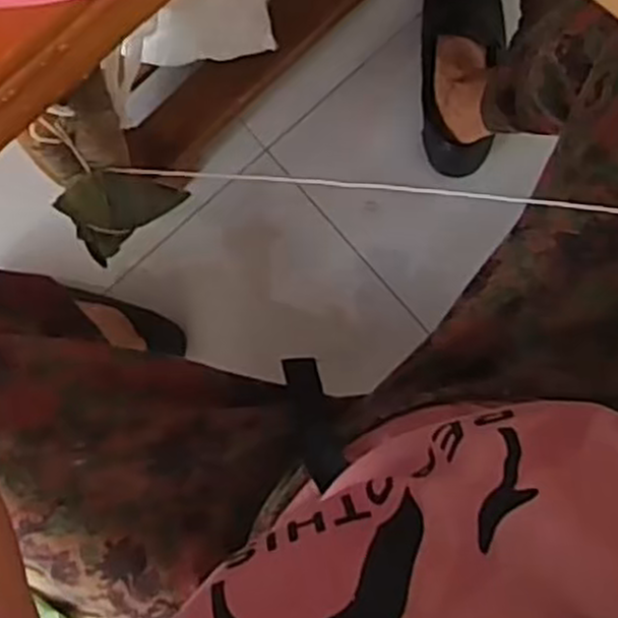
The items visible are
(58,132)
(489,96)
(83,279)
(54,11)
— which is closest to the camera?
(54,11)

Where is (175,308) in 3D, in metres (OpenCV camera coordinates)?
(-0.145, -0.001, 0.912)

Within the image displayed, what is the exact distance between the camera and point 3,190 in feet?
2.73

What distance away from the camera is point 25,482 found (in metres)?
0.48

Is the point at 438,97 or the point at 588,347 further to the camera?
the point at 438,97

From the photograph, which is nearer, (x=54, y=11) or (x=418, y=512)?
(x=418, y=512)

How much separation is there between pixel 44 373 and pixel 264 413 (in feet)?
0.45

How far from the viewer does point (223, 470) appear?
525 millimetres

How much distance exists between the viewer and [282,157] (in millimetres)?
874

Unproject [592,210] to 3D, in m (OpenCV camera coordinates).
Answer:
(0.174, -0.060, 0.486)

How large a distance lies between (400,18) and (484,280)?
1.374 feet

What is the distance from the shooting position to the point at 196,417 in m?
0.53

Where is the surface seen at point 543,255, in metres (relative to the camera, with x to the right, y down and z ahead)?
(0.147, -0.033, 0.497)

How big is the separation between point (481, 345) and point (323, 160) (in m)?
0.40

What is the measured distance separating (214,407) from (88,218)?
0.15 m

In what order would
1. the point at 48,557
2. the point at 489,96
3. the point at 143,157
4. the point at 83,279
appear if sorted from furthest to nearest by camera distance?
the point at 83,279, the point at 143,157, the point at 489,96, the point at 48,557

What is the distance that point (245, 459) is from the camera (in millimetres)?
531

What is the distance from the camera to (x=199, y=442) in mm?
519

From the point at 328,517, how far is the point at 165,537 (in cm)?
18.4

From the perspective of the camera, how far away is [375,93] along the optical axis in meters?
0.85

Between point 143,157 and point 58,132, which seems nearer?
point 58,132

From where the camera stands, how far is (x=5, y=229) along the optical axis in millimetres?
839

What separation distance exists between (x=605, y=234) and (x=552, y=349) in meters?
0.08
